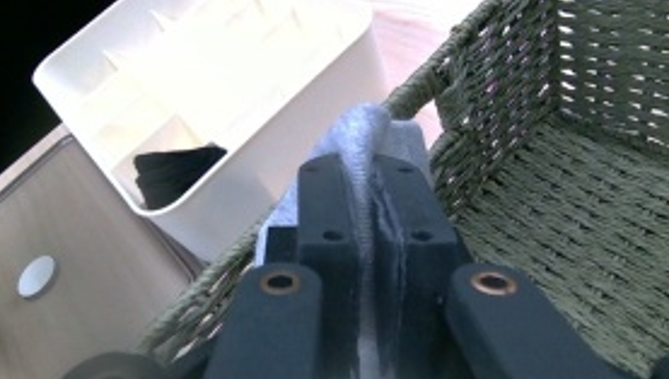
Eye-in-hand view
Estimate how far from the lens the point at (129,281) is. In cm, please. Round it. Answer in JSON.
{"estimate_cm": 37}
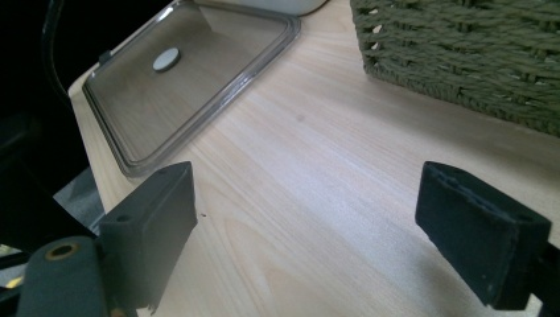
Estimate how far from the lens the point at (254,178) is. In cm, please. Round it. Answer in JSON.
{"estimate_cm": 18}
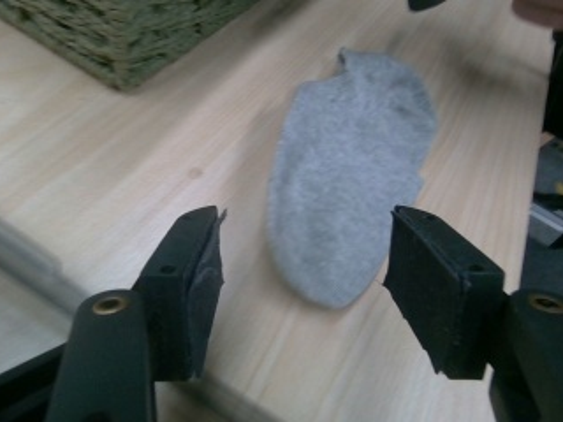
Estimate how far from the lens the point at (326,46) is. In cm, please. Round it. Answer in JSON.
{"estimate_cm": 24}
